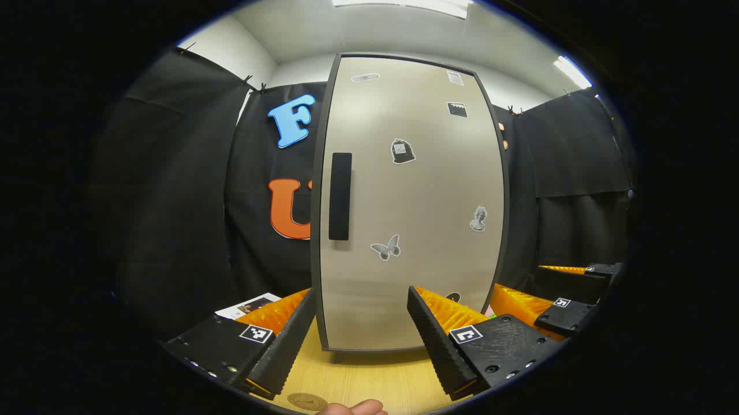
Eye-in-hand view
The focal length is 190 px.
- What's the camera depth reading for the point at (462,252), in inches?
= 11.4
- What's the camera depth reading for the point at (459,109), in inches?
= 11.4
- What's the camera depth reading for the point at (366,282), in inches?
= 11.3
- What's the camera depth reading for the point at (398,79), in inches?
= 11.3
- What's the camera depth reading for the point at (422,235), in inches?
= 11.3
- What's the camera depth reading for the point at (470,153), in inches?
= 11.4
